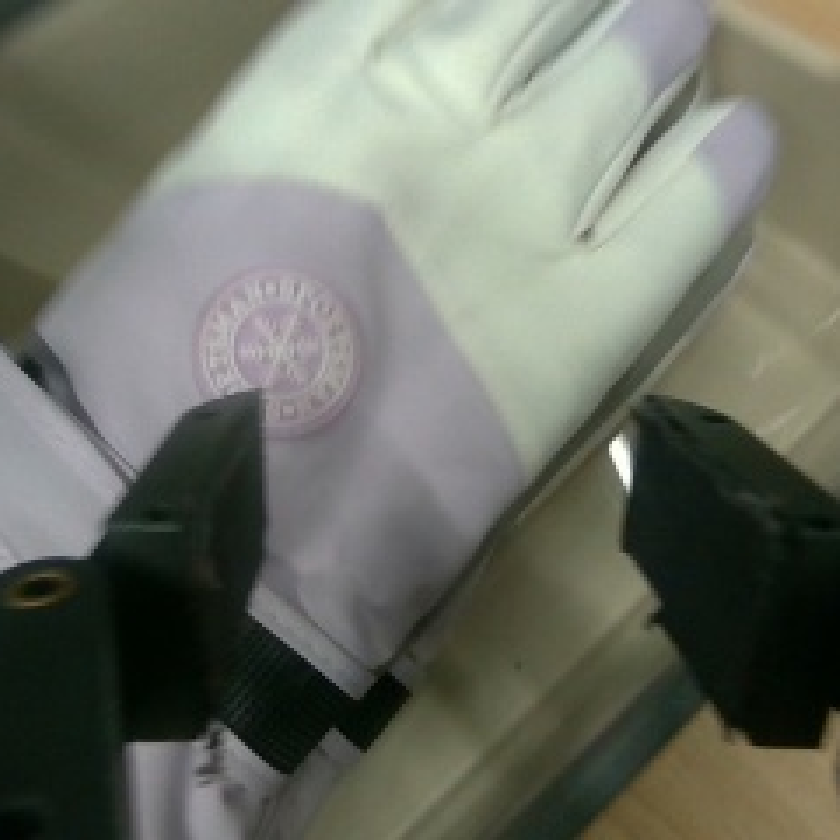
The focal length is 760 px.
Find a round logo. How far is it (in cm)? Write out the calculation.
Pixel: (278, 351)
Endpoints: (204, 309), (353, 387)
Apparent size = √((353 − 204)² + (387 − 309)²) = 168 px
True size ≈ 2.9 cm
Distance = focal length × true size ÷ apparent size = 760 × 2.9 ÷ 168 = 13.1 cm
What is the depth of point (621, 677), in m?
0.175
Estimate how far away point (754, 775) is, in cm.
16.6
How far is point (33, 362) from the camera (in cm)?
14.0
